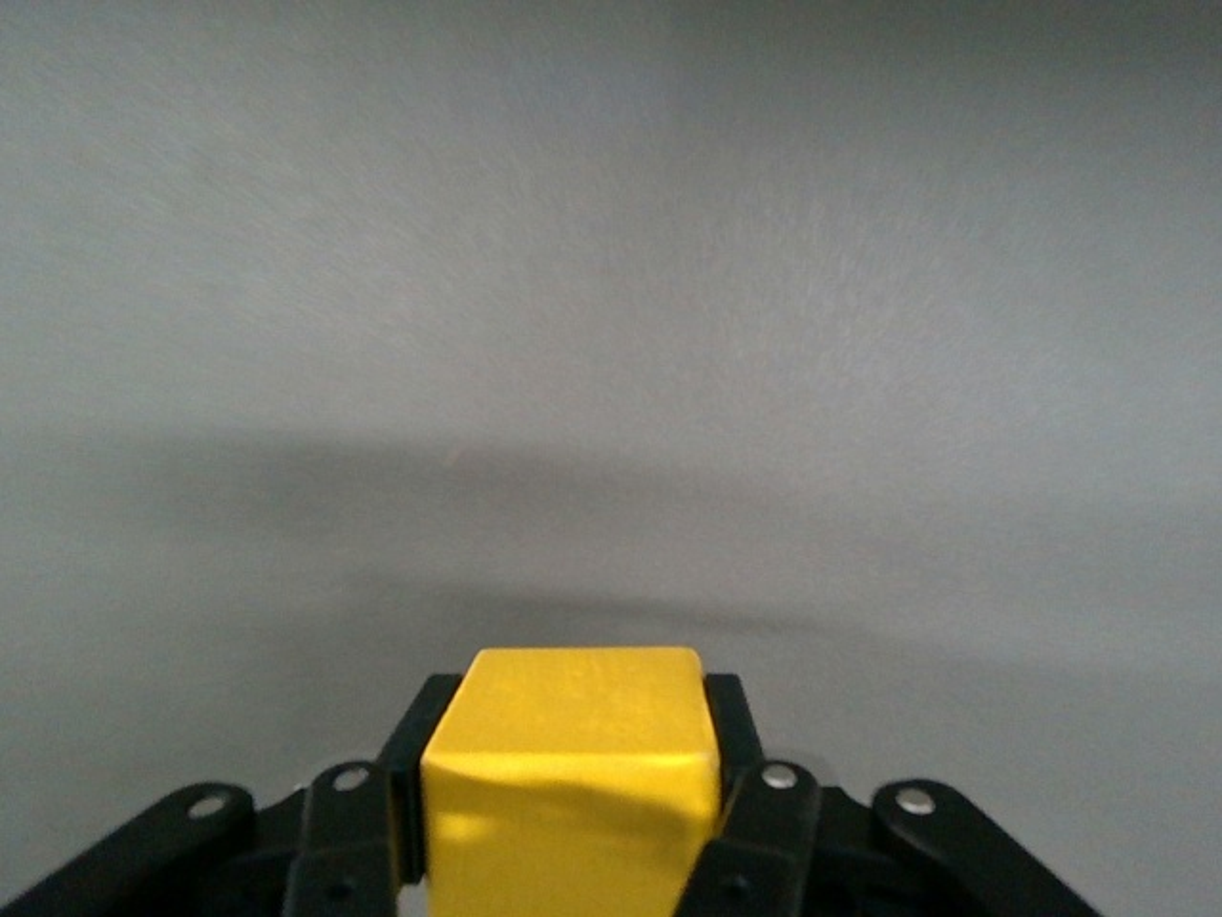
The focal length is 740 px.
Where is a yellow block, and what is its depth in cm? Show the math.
Position in the image: (569, 765)
Edges: (422, 782), (716, 782)
Apparent size = 716 - 422 = 294 px
True size ≈ 4.6 cm
Depth = focal length × true size / apparent size = 740 × 4.6 / 294 = 11.6 cm
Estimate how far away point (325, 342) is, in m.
0.225
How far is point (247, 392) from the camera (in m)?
0.227
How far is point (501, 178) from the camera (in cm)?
21.7
